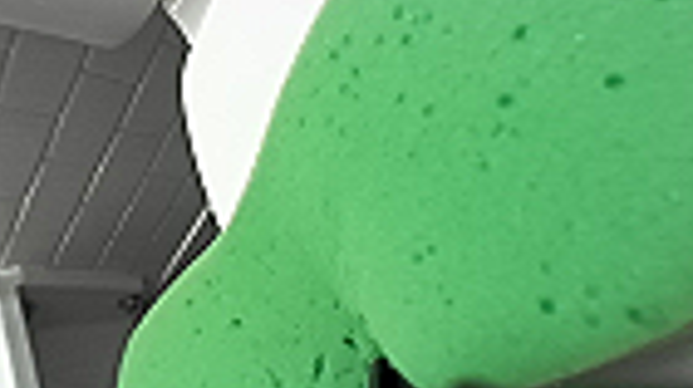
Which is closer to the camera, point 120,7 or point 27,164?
point 120,7

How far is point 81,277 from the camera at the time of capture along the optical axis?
31.44 inches

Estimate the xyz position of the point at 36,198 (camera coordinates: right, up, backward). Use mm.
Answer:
(-482, -8, -648)

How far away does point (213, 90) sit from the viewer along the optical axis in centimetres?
28.5

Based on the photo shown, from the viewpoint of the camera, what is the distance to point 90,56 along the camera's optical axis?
546 mm

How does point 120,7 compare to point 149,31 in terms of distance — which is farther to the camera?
point 149,31

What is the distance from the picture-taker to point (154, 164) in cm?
73.0

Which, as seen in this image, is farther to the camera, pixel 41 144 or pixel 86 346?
pixel 86 346

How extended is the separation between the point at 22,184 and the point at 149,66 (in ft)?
0.865

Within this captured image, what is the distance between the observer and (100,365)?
0.839 metres

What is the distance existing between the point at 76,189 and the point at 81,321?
1.109 feet

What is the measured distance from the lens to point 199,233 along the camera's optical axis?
92.3cm

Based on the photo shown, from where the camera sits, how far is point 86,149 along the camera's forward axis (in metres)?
0.637

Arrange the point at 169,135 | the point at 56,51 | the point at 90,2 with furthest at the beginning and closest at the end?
the point at 169,135 → the point at 56,51 → the point at 90,2

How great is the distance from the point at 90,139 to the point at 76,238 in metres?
0.220

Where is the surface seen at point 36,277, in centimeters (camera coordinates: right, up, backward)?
(-54.7, -14.8, -73.9)

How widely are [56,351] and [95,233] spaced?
0.804 ft

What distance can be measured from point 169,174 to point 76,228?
183 mm

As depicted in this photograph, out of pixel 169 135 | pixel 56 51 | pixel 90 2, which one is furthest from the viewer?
pixel 169 135

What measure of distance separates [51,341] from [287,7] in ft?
2.786

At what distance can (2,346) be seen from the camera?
67.8 cm

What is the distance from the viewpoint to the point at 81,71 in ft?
1.816

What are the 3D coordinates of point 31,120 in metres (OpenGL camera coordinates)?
(-0.426, 0.100, -0.561)
